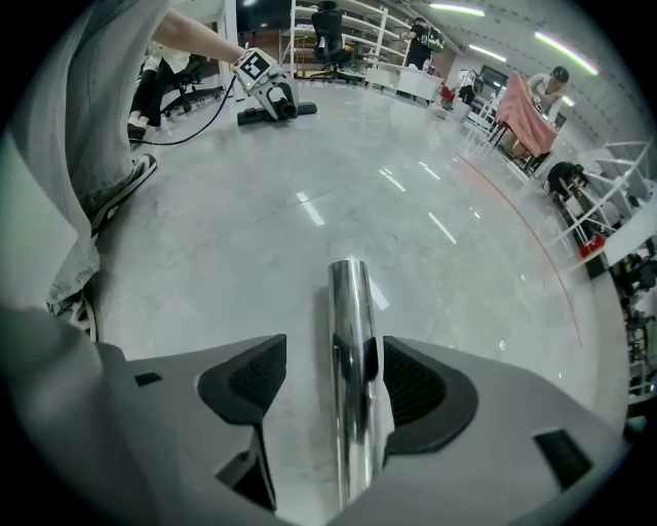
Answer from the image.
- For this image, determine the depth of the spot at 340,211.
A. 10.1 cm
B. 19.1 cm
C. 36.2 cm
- B. 19.1 cm
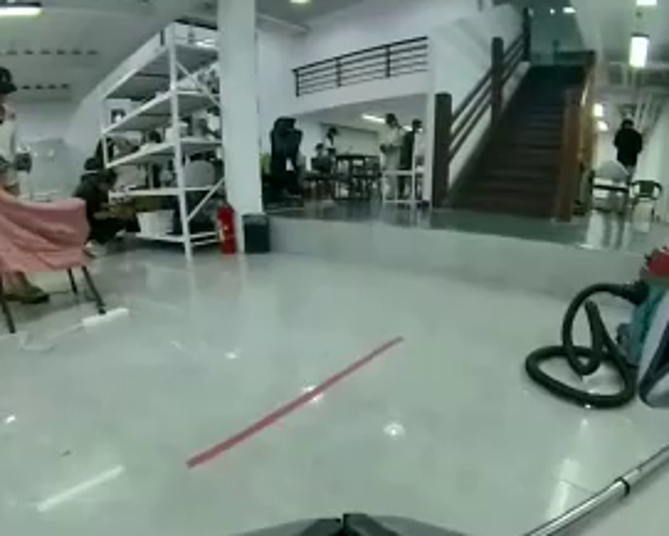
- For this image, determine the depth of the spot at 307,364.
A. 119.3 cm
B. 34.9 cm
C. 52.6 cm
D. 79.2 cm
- A. 119.3 cm
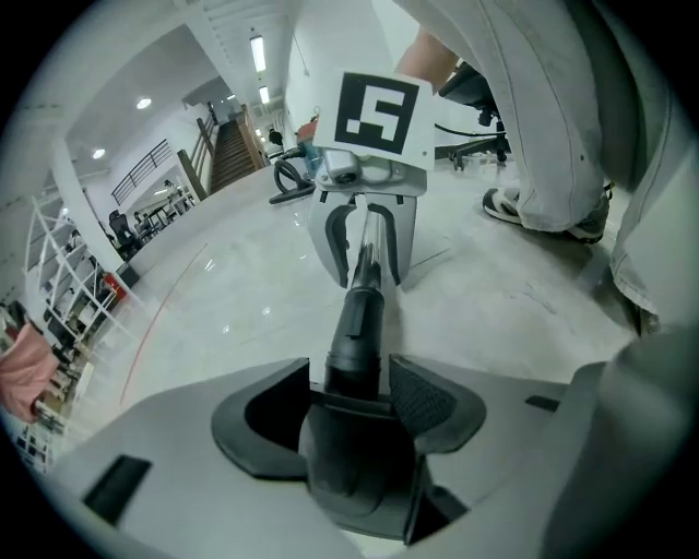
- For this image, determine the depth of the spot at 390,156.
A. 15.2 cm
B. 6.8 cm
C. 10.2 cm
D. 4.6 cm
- C. 10.2 cm
